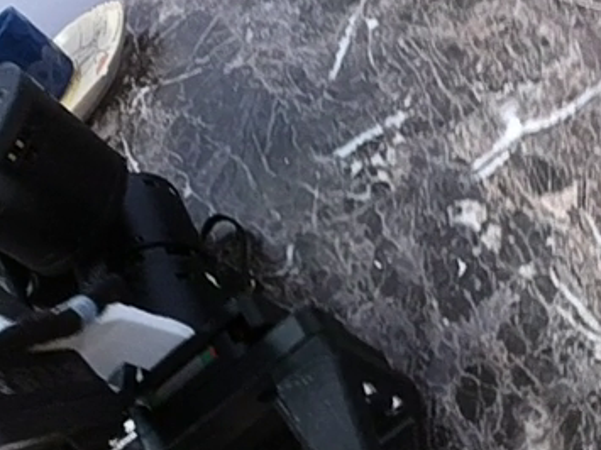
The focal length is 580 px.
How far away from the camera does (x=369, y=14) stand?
1.031 feet

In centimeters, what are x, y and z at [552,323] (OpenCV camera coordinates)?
(8.3, 3.2, 17.8)

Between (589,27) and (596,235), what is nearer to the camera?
(596,235)

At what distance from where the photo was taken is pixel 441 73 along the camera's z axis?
10.27 inches

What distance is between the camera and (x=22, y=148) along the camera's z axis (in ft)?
0.56

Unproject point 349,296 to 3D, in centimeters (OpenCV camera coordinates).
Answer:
(1.9, 2.9, 22.9)

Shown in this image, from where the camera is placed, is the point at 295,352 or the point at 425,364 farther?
the point at 425,364

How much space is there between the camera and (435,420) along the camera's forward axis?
184 mm

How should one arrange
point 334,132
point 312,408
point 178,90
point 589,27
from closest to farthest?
point 312,408 → point 589,27 → point 334,132 → point 178,90

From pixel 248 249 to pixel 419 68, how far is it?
120 mm

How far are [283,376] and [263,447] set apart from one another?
63mm

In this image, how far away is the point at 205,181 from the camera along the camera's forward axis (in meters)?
0.32

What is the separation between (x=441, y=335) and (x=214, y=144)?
0.19m

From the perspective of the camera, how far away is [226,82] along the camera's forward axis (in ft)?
1.18

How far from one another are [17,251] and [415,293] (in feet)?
0.47

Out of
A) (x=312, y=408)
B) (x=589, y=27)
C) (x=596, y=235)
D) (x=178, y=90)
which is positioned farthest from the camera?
(x=178, y=90)

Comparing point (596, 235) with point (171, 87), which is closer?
point (596, 235)

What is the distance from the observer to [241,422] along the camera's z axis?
0.17m

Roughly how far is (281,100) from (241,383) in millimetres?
198

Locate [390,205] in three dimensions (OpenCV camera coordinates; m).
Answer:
(0.037, -0.008, 0.240)

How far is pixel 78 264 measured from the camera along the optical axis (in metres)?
0.20

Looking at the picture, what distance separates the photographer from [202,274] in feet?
0.71
